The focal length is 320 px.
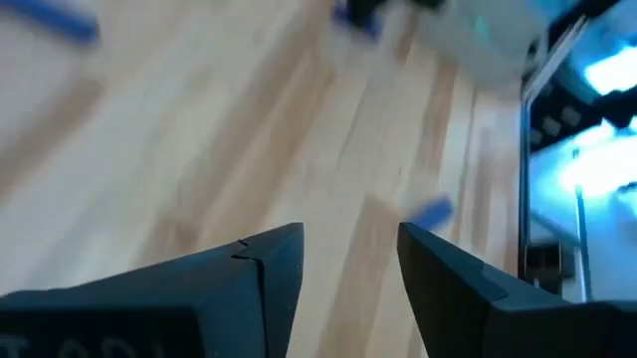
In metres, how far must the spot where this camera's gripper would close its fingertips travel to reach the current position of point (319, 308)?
0.203

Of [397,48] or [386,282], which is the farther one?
[397,48]

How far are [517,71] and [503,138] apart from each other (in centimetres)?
10.6

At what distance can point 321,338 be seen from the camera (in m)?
0.280

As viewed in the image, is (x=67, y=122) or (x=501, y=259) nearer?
(x=67, y=122)

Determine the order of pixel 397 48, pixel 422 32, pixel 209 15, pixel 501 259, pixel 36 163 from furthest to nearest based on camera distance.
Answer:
pixel 422 32 > pixel 397 48 > pixel 501 259 > pixel 209 15 > pixel 36 163

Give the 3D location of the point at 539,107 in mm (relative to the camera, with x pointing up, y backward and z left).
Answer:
(160, -685, -468)

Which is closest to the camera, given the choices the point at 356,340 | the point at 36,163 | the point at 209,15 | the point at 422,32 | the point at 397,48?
the point at 36,163

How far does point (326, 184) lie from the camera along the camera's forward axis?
34.1 centimetres

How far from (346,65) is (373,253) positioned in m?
0.244

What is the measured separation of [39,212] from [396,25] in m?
0.498

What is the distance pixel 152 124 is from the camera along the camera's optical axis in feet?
0.944

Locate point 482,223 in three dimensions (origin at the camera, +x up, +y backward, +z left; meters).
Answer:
(-0.053, -0.417, -0.208)

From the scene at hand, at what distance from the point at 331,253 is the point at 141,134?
7.99 inches

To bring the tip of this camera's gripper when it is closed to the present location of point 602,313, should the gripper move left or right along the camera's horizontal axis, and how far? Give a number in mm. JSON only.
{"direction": "right", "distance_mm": 22}

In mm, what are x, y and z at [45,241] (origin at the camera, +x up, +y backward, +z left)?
(-42, -225, 195)

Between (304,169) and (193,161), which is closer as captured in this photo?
(193,161)

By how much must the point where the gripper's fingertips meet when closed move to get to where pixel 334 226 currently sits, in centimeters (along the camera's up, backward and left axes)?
(-2.5, -21.7, -0.3)

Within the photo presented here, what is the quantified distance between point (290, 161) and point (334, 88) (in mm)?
125

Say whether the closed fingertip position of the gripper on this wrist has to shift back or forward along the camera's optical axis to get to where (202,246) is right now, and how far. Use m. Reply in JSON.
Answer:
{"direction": "forward", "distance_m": 0.158}

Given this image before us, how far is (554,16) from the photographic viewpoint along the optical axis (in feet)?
1.825

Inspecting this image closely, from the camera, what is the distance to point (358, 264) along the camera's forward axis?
321 mm

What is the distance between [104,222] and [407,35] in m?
0.475

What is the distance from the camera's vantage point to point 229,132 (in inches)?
12.43

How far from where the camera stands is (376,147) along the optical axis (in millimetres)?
389

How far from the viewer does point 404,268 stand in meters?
0.099

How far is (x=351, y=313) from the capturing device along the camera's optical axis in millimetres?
299
